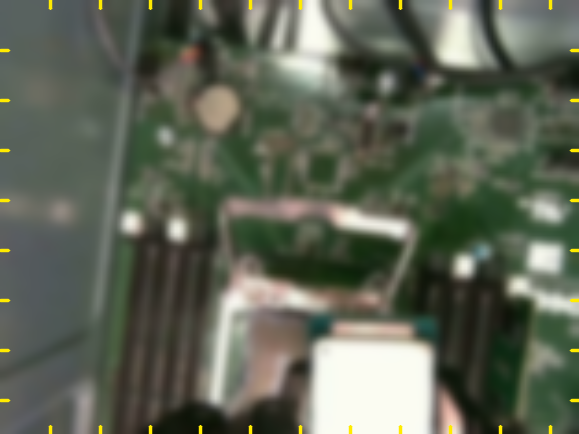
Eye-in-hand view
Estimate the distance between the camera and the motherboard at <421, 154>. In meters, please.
0.179 metres
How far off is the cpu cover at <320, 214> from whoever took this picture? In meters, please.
0.180 metres
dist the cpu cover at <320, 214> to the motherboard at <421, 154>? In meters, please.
0.050 metres
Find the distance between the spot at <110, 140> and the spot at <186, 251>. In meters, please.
0.058 metres
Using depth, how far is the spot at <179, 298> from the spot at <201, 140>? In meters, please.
0.071 metres
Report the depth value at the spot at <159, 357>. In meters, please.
0.189 metres
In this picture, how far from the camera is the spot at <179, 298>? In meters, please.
0.186 metres
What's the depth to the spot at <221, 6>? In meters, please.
0.195 metres
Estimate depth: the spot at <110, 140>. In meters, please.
0.179 metres
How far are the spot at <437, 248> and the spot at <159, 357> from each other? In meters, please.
0.132 metres
